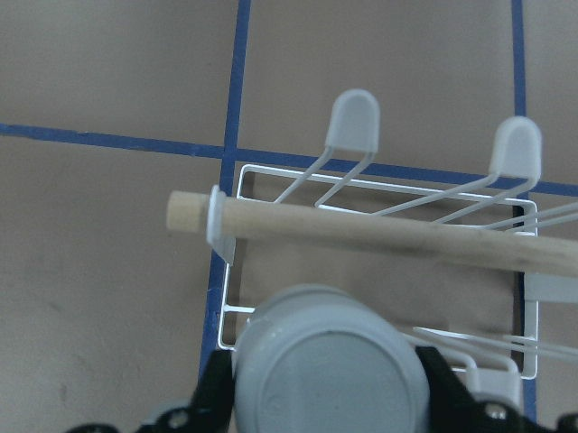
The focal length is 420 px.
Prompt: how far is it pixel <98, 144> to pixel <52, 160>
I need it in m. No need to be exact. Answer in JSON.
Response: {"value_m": 0.03}

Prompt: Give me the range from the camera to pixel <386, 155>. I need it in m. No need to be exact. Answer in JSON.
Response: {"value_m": 0.33}

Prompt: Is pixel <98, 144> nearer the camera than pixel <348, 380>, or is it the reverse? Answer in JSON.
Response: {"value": "pixel <348, 380>"}

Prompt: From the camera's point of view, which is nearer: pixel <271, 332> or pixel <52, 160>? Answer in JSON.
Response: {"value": "pixel <271, 332>"}

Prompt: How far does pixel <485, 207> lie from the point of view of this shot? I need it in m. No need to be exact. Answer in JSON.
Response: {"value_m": 0.33}

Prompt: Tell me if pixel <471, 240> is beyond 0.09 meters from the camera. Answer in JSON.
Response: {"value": true}

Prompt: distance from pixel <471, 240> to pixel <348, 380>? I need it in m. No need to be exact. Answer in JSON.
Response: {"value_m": 0.06}

